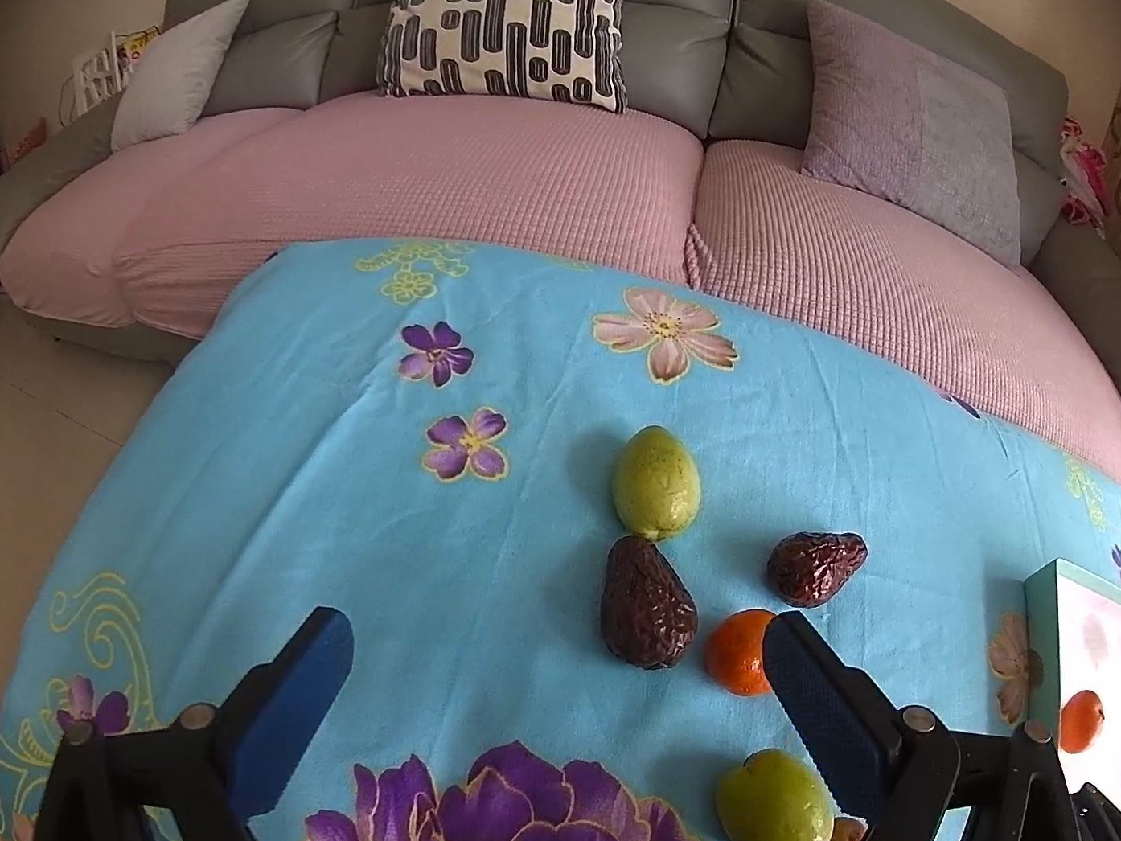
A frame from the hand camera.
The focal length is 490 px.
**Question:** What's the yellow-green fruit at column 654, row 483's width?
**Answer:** Roughly 0.038 m.

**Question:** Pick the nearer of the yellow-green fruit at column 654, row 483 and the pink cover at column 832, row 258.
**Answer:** The yellow-green fruit.

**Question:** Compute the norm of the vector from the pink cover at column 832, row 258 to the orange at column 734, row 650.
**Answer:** Roughly 0.401 m.

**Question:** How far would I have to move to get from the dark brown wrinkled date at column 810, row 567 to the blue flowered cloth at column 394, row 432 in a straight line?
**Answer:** Roughly 0.200 m.

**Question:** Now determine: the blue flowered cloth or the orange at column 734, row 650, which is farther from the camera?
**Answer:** The blue flowered cloth.

